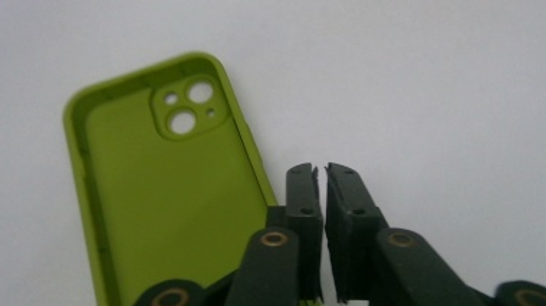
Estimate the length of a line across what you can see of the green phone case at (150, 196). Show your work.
Actual size ≈ 7.5 cm
Edges: (84, 219), (260, 159)
Apparent size = √((260 - 84)² + (219 - 159)²) = 186 px
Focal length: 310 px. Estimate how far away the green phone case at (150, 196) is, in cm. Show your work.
Depth = focal length · actual size / apparent size = 310 · 7.5 / 186 = 12.5 cm
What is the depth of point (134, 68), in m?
0.163
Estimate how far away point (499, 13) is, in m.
0.171
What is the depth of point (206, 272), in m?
0.127
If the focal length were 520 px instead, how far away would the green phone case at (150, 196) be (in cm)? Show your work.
Depth = focal length · actual size / apparent size = 520 · 7.5 / 186 = 21.0 cm
